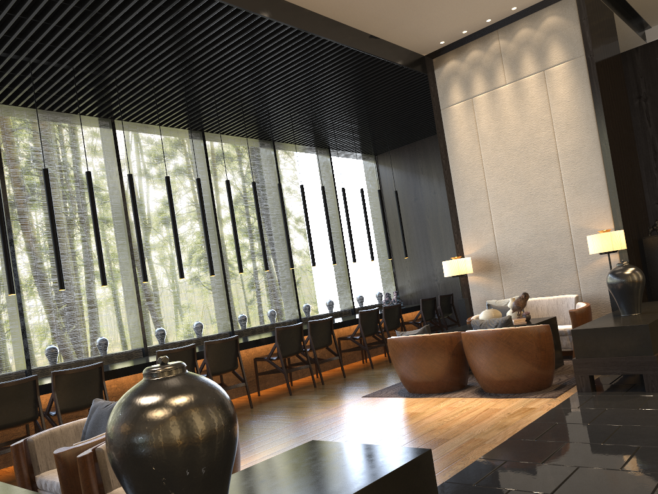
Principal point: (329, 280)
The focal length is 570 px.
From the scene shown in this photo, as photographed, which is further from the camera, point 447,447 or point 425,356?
point 425,356

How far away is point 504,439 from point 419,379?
1.81 meters

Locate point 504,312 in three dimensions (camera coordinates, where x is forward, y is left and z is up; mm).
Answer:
(6794, -2099, -384)

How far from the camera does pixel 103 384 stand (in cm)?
520

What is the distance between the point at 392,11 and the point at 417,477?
19.4ft

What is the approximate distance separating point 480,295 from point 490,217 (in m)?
1.04

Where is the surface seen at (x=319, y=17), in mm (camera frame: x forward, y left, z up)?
(6255, 110, 2889)

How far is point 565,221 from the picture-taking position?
6832 mm

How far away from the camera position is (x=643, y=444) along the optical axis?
3184 mm

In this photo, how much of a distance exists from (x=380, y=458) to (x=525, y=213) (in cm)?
586

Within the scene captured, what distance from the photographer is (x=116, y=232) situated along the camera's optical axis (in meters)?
7.91

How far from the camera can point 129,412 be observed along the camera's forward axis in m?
1.27

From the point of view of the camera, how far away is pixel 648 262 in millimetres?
6723

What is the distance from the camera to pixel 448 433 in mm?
4047

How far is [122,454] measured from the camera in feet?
4.11

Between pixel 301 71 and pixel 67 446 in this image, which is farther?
pixel 301 71

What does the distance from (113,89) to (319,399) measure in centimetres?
448

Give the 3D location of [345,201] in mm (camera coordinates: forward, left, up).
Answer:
(9404, -271, 1317)

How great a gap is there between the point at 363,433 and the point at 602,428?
171 cm

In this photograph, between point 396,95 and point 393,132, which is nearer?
point 396,95

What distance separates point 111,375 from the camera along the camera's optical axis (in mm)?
5708

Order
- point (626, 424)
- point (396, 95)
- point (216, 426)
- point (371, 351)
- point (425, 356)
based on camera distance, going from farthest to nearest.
point (371, 351), point (396, 95), point (425, 356), point (626, 424), point (216, 426)

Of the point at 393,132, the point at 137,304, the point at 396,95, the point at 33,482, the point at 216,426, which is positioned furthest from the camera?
the point at 393,132
